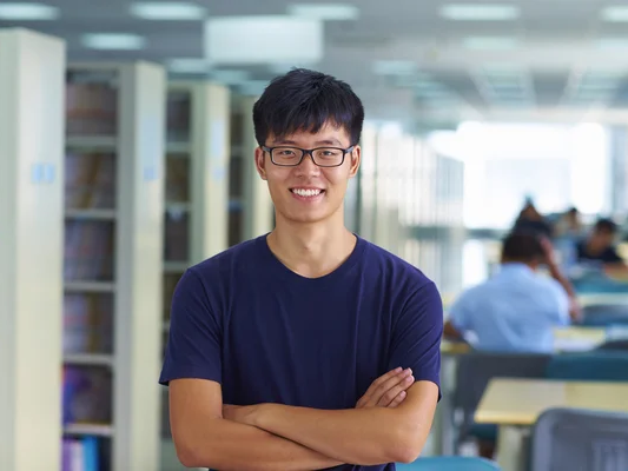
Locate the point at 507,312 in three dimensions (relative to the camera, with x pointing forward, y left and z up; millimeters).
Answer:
(5926, -922, -368)

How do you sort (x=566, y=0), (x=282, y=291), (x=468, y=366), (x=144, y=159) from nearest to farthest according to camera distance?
1. (x=282, y=291)
2. (x=468, y=366)
3. (x=144, y=159)
4. (x=566, y=0)

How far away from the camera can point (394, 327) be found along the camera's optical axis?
6.60 ft

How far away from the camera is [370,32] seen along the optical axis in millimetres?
13182

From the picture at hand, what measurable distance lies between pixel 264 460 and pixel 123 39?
524 inches

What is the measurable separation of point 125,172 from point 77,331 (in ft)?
2.79

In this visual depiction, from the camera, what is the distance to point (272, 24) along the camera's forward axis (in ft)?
30.8

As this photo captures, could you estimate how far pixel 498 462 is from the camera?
388 centimetres

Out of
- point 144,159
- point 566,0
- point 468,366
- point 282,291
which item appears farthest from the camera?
point 566,0

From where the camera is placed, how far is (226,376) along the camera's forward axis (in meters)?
2.03

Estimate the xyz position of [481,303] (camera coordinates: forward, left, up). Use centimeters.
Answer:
(596, -80, -32)

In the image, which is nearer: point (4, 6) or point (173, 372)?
point (173, 372)

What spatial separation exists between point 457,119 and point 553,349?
8.42m

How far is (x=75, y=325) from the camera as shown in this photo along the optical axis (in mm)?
6300

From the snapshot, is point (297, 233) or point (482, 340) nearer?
point (297, 233)

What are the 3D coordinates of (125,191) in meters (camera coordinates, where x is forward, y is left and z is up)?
(6.16, 0.94, 0.22)

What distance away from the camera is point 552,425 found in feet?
11.7

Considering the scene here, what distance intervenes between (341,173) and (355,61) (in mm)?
8826

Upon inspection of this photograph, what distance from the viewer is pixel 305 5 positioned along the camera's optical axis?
1165cm

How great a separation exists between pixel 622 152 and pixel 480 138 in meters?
4.58

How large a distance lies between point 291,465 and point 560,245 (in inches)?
464

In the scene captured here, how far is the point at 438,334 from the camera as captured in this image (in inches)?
81.3

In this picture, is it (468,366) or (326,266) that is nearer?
(326,266)
